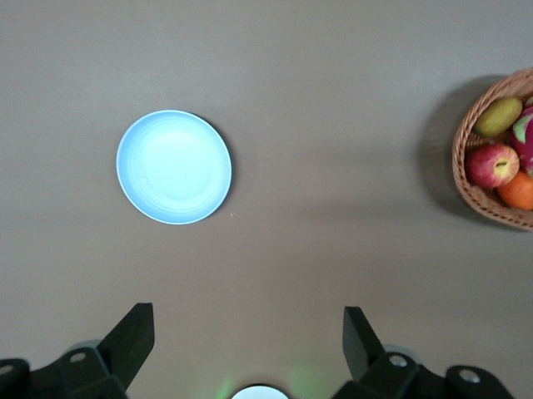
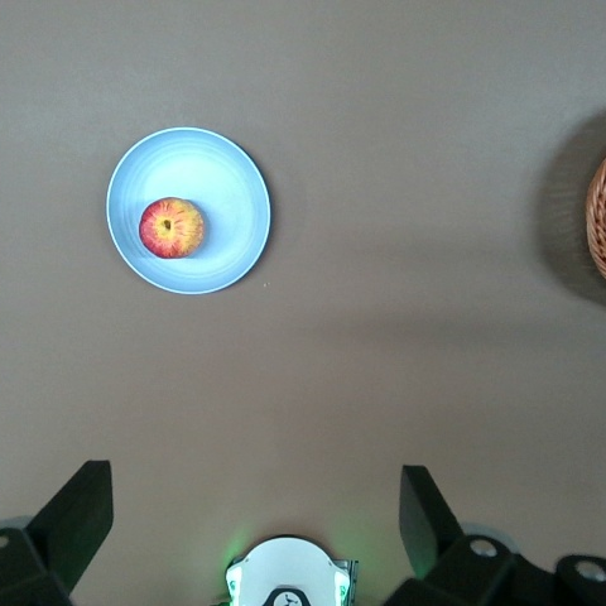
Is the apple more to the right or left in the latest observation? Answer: left
